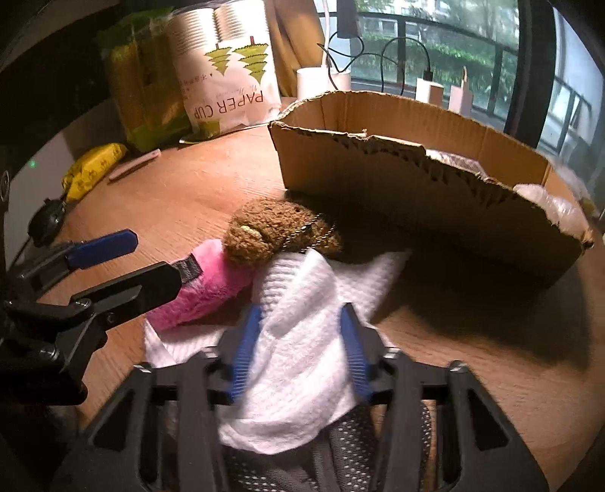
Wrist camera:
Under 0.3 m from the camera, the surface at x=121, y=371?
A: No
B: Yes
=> B
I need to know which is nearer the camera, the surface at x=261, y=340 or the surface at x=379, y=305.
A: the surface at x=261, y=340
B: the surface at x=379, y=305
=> A
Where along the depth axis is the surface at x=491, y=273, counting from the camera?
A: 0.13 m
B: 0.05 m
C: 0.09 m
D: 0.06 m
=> A
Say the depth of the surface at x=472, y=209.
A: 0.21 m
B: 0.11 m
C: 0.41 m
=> B
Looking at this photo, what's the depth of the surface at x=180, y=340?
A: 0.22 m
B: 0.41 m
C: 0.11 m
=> C
